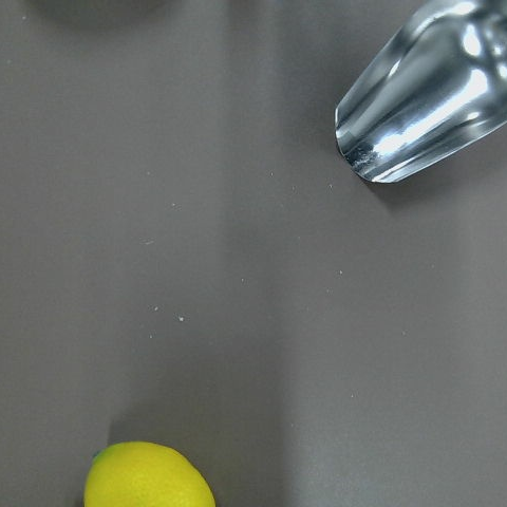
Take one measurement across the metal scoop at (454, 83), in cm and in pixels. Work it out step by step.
Real size ~ 9.5 cm
Endpoints: (397, 32), (502, 125)
Size in pixels = sqrt((502 - 397)**2 + (125 - 32)**2) = 140 px
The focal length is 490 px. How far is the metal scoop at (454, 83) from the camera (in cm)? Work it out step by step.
Depth = focal length * real size / size in pixels = 490 * 9.5 / 140 = 33.2 cm
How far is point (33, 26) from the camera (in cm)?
37.1
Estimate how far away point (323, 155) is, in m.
0.35
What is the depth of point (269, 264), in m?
0.35
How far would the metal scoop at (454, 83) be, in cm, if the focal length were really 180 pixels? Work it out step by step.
Depth = focal length * real size / size in pixels = 180 * 9.5 / 140 = 12.2 cm
